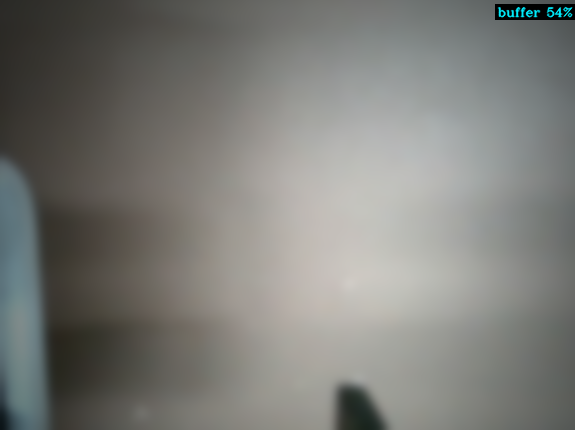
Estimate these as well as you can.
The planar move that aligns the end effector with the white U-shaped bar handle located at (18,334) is 38 mm left and 37 mm up.
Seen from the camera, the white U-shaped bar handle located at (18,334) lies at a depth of 128 mm.
